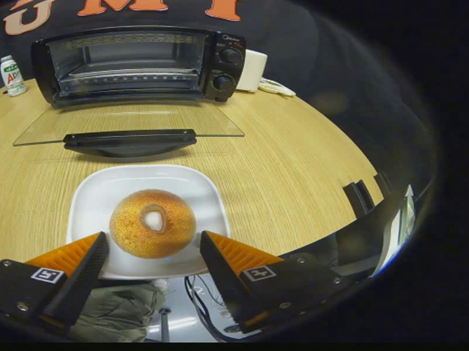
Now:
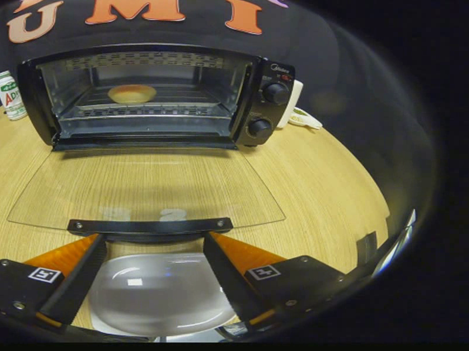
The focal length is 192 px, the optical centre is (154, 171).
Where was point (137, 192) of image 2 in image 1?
[122, 129]
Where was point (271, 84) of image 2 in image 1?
[225, 49]
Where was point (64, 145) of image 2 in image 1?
[63, 100]
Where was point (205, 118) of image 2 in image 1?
[177, 77]
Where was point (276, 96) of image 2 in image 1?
[229, 56]
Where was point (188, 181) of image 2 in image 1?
[164, 122]
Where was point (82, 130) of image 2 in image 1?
[78, 90]
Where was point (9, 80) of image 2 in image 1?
[11, 63]
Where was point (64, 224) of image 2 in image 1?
[62, 154]
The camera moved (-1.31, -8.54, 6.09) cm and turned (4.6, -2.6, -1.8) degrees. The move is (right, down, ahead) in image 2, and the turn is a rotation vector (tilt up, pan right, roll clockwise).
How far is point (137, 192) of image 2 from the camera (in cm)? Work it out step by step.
Same point in image 1: (122, 129)
Lens distortion: too large to triangulate
Estimated depth ≈ 24.6 cm
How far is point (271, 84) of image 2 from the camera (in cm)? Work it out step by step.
Same point in image 1: (225, 49)
Lens distortion: too large to triangulate
Estimated depth ≈ 19.4 cm
